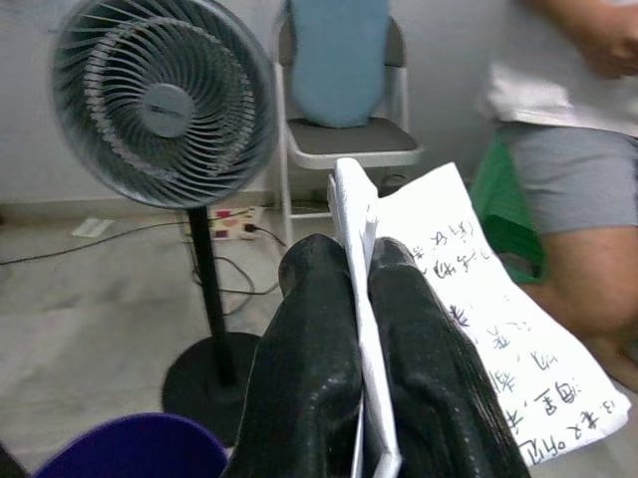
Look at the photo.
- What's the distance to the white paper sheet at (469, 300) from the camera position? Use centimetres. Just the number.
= 11.8
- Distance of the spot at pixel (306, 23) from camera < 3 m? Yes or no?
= yes
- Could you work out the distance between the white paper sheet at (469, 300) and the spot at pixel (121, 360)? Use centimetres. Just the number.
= 103.3
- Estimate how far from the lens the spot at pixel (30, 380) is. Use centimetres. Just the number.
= 92.0
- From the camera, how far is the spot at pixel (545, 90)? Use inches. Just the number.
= 27.7
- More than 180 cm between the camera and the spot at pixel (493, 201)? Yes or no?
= no
